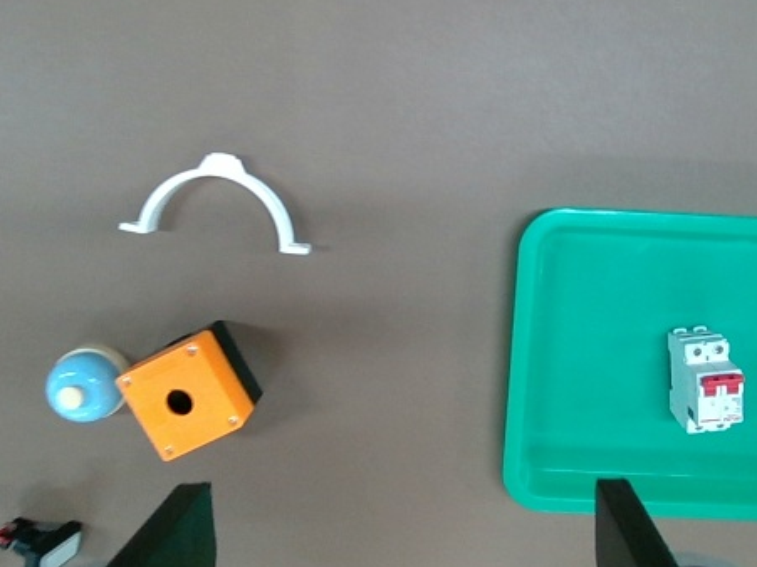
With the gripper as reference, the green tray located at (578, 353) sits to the right.
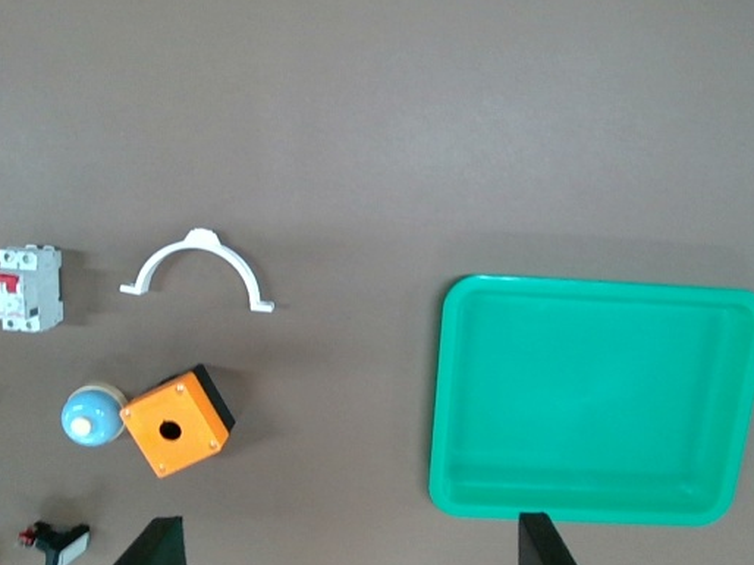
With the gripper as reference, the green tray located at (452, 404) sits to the right.
